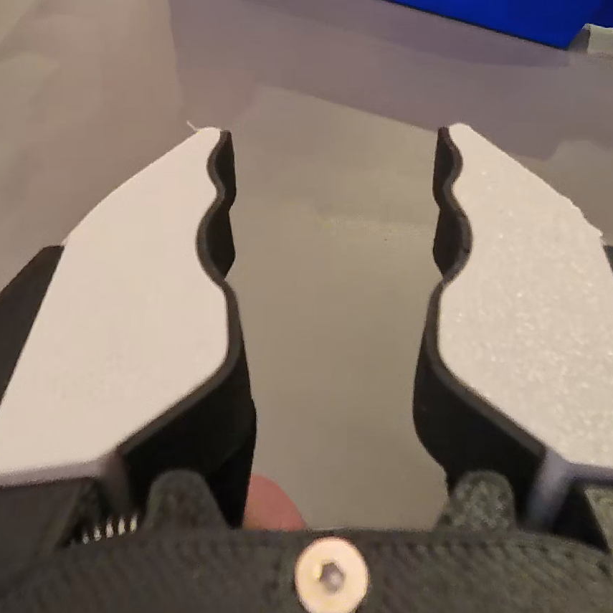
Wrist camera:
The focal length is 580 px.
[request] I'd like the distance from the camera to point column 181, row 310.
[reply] It's roughly 82 mm from the lens.
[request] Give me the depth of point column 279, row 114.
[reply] Estimated at 286 mm.
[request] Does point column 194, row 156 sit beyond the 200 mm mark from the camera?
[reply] no
